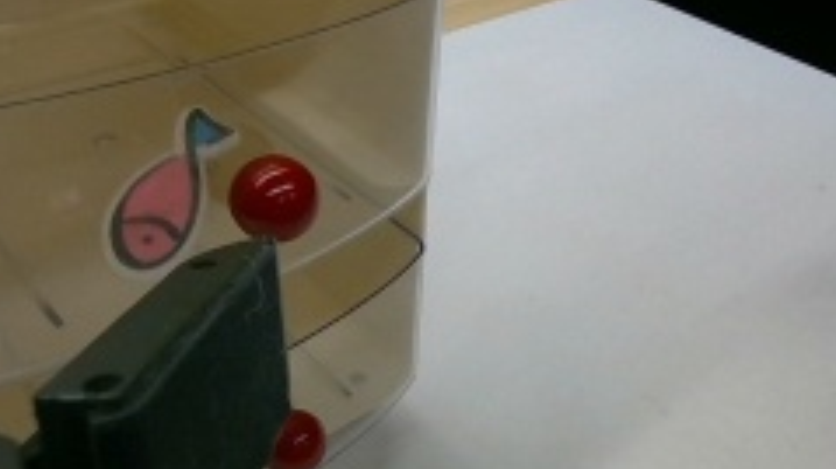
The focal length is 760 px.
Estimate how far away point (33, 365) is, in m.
0.14
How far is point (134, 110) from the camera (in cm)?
13.1
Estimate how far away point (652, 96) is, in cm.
51.1
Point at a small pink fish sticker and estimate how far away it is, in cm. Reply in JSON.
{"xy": [162, 201], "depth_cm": 14.6}
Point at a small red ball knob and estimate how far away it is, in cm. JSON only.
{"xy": [274, 187], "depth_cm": 14.5}
